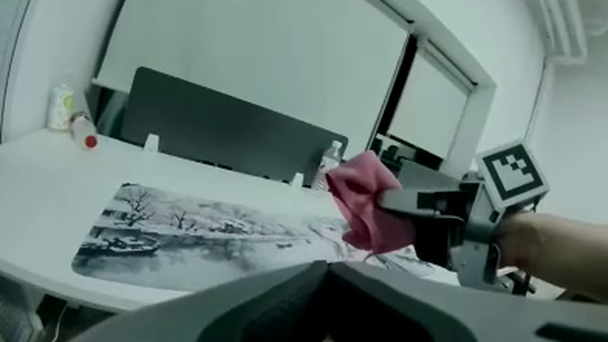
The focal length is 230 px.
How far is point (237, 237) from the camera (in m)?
0.446
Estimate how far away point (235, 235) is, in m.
0.447
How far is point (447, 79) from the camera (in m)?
1.551
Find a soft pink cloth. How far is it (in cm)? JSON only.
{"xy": [362, 178], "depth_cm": 28.3}
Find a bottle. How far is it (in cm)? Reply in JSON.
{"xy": [331, 158], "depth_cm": 88.0}
